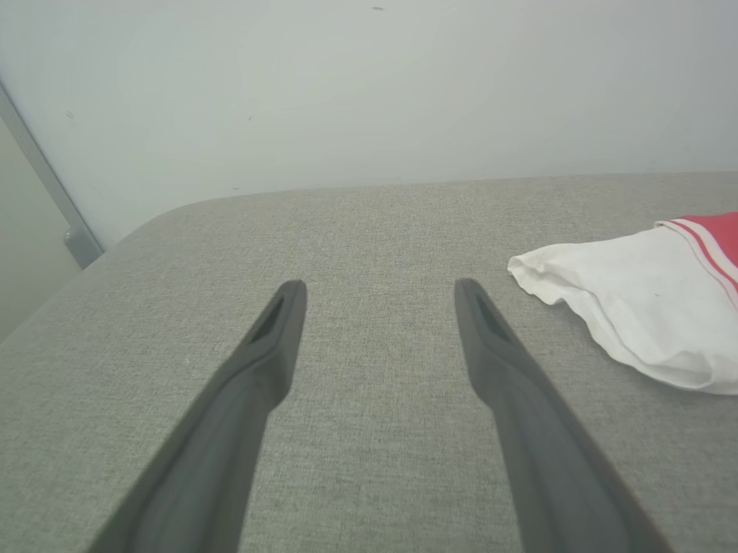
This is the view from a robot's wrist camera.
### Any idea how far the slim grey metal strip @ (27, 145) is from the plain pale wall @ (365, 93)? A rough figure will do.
about 0.58 meters

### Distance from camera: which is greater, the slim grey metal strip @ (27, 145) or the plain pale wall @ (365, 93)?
the slim grey metal strip

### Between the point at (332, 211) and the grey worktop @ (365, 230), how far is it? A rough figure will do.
about 0.06 meters

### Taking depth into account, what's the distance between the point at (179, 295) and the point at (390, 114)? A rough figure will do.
about 0.38 meters

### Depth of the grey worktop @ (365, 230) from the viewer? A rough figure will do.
about 0.33 meters

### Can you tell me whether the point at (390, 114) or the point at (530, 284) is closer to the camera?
the point at (530, 284)

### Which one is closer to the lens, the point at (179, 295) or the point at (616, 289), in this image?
the point at (616, 289)

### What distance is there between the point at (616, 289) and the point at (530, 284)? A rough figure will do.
about 0.05 meters

